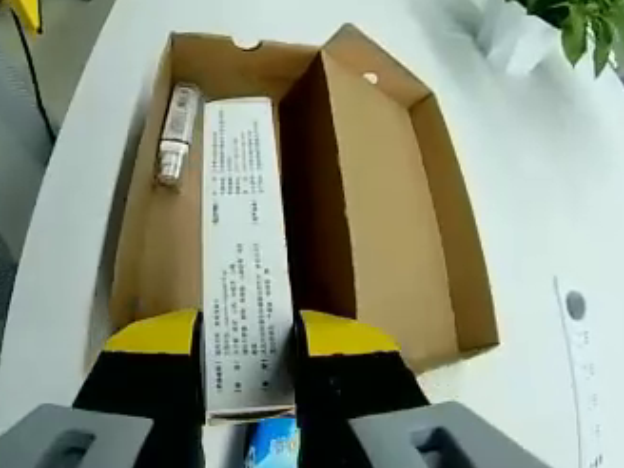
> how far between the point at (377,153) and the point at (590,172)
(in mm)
Roughly 452 mm in a straight line.
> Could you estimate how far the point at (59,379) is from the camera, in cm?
I'd say 26.2 cm.
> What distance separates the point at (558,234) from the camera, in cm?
Around 46.8 cm.
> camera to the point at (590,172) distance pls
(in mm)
I'd say 555 mm.
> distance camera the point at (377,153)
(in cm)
The point at (377,153) sits about 36.7 cm away.
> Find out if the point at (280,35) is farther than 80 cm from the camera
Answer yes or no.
No
